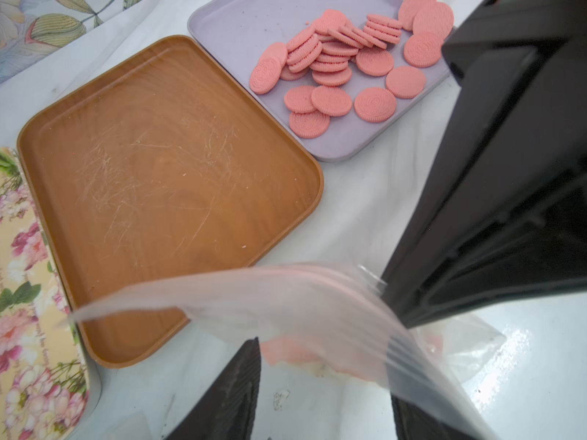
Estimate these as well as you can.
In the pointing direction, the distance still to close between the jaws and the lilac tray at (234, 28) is 33.4 cm.
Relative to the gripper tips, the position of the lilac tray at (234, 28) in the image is higher.
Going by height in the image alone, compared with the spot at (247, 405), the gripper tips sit higher.
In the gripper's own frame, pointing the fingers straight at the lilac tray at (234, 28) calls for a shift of 12.0 cm left and 14.6 cm up.
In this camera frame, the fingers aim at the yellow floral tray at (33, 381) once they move down.
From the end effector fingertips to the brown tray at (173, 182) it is 22.4 cm.
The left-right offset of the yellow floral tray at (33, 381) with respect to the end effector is 21.8 cm left.
